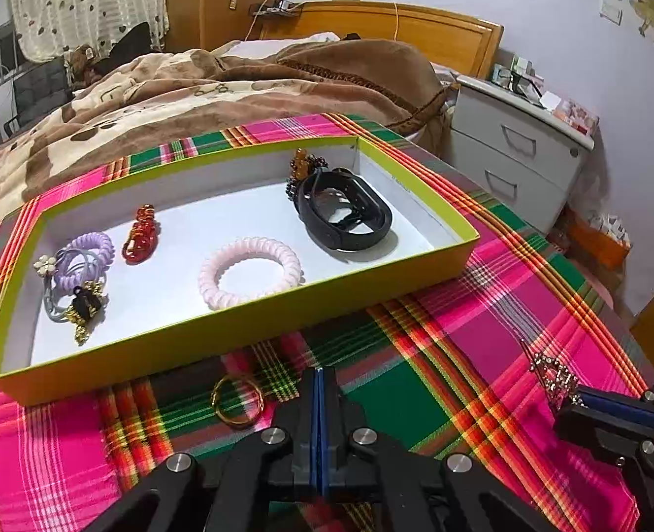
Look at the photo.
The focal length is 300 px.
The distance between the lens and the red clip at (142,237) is 6.7 in.
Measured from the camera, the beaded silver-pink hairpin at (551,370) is 3.9 in away.
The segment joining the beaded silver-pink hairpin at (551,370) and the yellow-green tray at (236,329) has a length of 5.5 in.
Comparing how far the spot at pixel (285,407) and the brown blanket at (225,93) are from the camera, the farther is the brown blanket at (225,93).
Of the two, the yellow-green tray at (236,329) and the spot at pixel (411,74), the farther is the spot at pixel (411,74).
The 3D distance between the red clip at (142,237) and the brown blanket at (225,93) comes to 28.1 in.
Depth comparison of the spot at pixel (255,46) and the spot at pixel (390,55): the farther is the spot at pixel (255,46).
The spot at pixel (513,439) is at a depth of 4.2 in.
